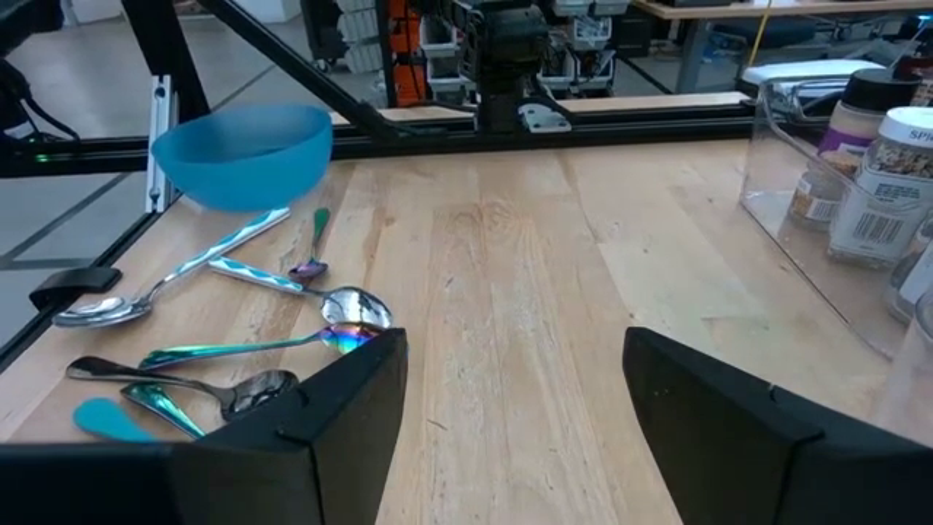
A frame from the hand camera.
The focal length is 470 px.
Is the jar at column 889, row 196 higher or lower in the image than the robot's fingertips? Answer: Higher.
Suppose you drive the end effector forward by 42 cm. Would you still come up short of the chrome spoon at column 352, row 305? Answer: No.
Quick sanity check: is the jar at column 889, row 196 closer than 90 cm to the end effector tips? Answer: Yes.
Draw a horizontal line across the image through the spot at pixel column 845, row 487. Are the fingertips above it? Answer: Yes.
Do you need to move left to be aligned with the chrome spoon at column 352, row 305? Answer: Yes.
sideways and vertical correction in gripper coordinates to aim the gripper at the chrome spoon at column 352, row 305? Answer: 9.2 cm to the left and 8.7 cm down.
